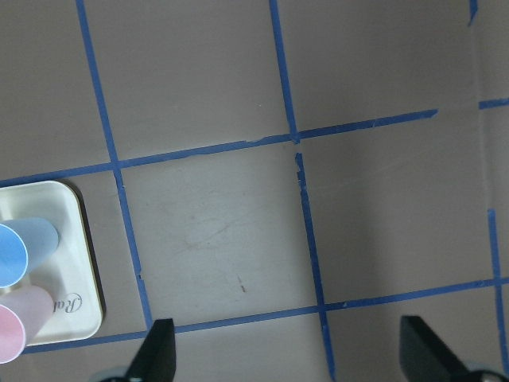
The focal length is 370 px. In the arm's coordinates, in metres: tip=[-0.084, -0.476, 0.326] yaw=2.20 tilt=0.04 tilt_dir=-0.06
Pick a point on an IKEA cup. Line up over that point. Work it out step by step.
IKEA cup: pixel (29, 239)
Where the gripper would land: (271, 202)
Error right in the image ≈ -0.289 m
Error up in the image ≈ -0.032 m
Image right, in the arm's axes = (cos(yaw), sin(yaw)) = (cos(2.20), sin(2.20)) = (-0.589, 0.808)
Image up, in the arm's axes = (-sin(yaw), cos(yaw)) = (-0.808, -0.589)
Move = error right × image right + error up × image up = -0.289 × (-0.589, 0.808) + (-0.032) × (-0.808, -0.589) = (0.196, -0.215) m
New position = tip + move = (-0.084, -0.476) + (0.196, -0.215) = (0.112, -0.691) m
Distance to move = √(0.196² + (-0.215)²) = 0.291 m
Lined up already (within 0.02 m)? 0.291 ≥ 0.02, so no
